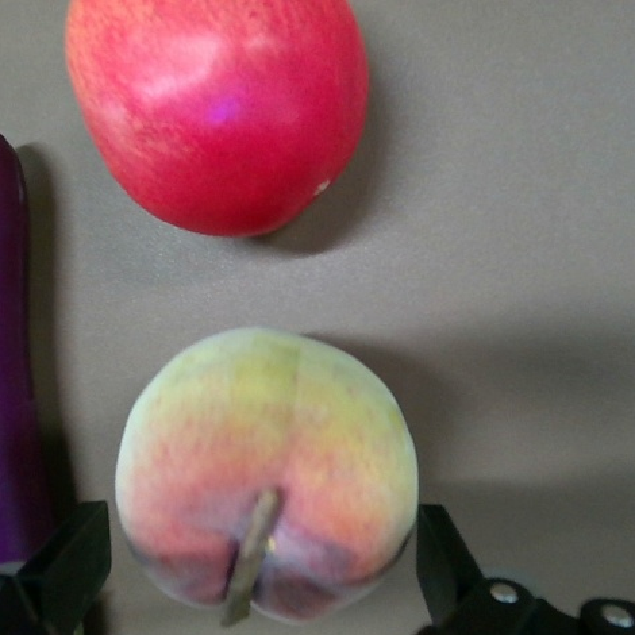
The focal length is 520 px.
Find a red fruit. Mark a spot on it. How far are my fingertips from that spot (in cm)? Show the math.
Where the fingertips would meet: at (268, 516), depth ≈ 16.4 cm
Red fruit: at (223, 107), depth ≈ 11.6 cm
Forward = object depth - fingertip depth = 11.6 - 16.4 = -4.8 cm
Right of the fingertips ≈ -0.7 cm
Down from the fingertips ≈ -10.8 cm
Total distance = √(forward² + right² + down²) = √((-4.8)² + (-0.7)² + (-10.8)²) = 11.8 cm
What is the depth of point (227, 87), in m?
0.114
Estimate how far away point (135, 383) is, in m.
0.197
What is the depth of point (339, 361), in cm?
14.5
